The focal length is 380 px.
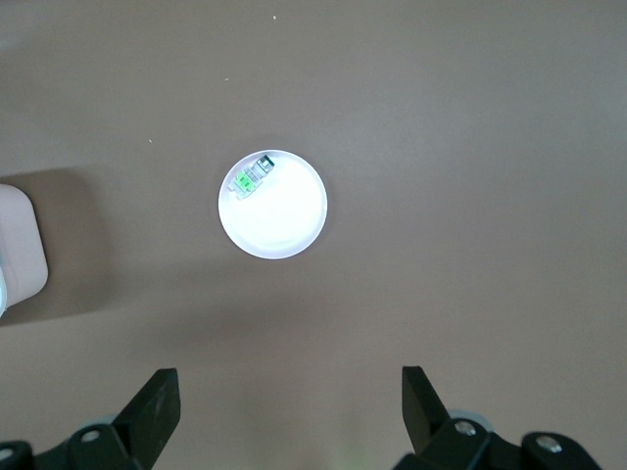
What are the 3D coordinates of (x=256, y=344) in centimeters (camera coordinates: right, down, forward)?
(-10.9, 19.6, 68.9)

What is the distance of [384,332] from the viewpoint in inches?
27.13

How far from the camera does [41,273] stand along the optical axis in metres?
0.64

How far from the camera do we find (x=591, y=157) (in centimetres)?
65.9

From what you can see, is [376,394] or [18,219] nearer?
[18,219]

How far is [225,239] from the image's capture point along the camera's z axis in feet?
2.19

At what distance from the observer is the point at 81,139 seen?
0.65m

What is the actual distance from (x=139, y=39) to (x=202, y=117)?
0.539 feet

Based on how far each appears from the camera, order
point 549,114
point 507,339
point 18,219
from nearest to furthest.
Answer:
point 18,219 < point 549,114 < point 507,339

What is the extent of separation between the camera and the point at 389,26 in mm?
632

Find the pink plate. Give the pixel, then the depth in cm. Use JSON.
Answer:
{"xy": [289, 220], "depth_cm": 66.2}

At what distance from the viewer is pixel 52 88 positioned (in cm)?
63.8

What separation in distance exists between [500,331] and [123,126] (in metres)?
0.76

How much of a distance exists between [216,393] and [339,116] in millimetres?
547

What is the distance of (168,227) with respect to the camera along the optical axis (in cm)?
66.5

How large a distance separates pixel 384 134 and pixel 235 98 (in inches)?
10.29

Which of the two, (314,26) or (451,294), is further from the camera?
(451,294)

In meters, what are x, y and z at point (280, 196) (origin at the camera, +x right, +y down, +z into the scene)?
(-0.061, -0.070, 0.658)
